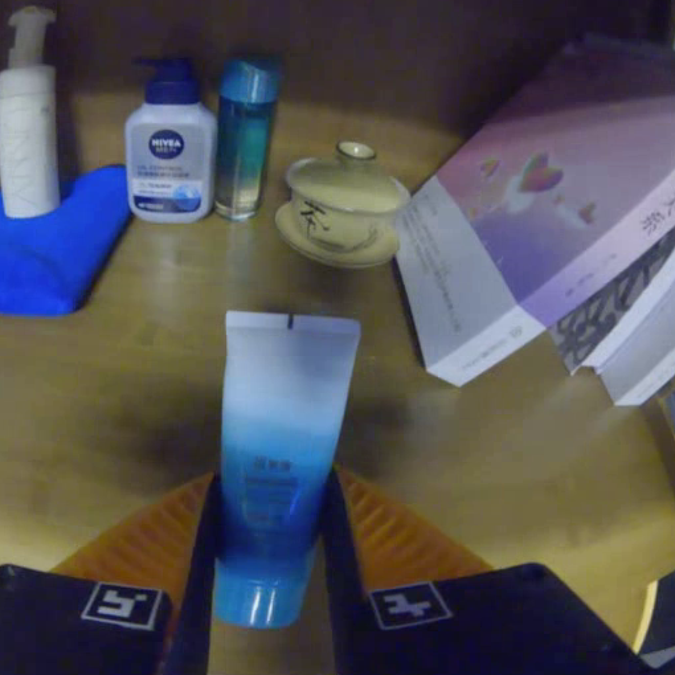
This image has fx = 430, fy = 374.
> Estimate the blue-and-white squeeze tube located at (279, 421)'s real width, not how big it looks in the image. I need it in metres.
roughly 0.031 m
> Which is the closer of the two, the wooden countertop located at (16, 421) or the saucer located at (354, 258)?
the wooden countertop
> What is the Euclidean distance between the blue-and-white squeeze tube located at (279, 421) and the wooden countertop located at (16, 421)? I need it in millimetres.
roughly 140 mm
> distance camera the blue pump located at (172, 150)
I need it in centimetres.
roughly 25.4 cm
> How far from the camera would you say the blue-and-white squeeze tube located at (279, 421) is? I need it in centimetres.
roughly 11.5 cm
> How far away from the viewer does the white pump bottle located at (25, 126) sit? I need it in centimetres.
roughly 22.6 cm
